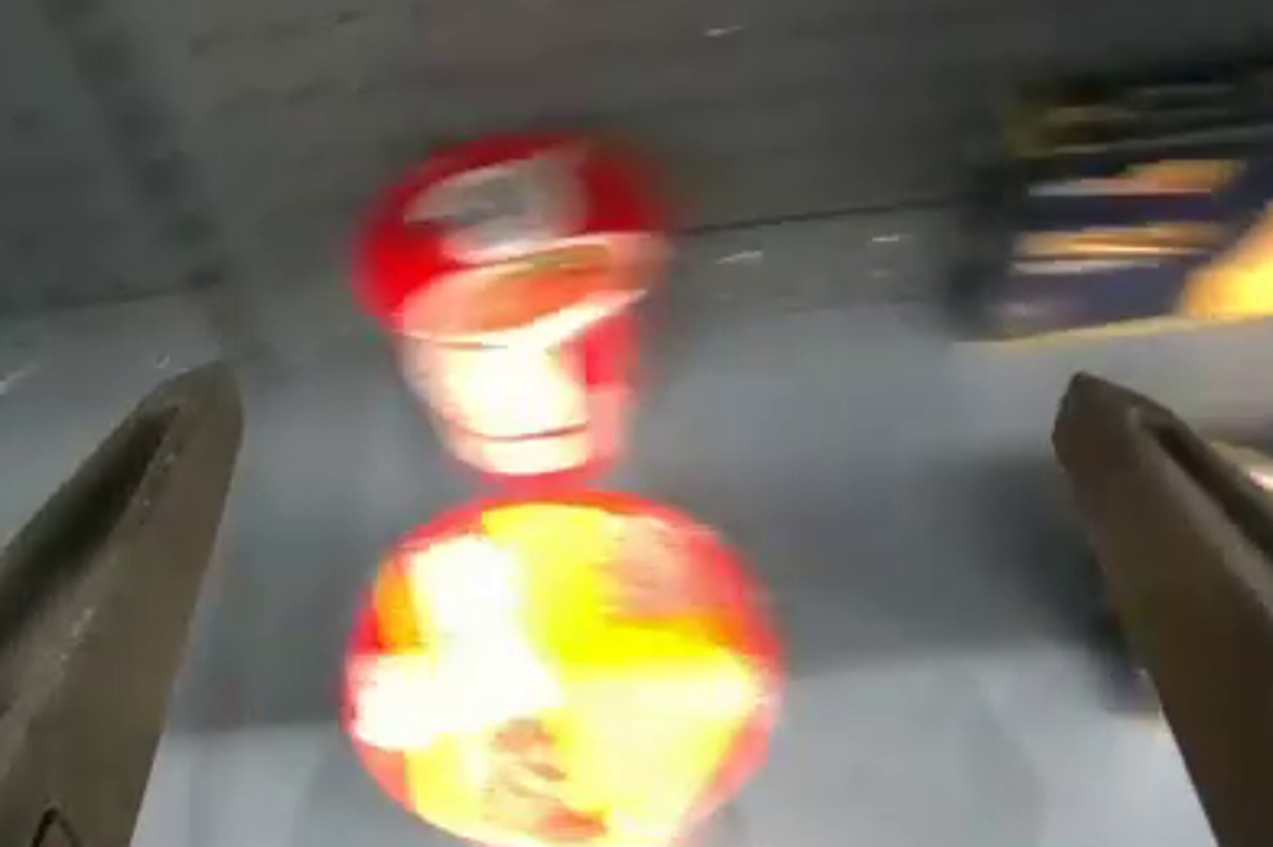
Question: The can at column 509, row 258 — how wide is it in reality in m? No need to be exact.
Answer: Maybe 0.10 meters.

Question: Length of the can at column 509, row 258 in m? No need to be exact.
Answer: It's 0.13 meters long.

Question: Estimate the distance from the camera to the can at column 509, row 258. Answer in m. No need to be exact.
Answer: 0.40 meters from the camera.

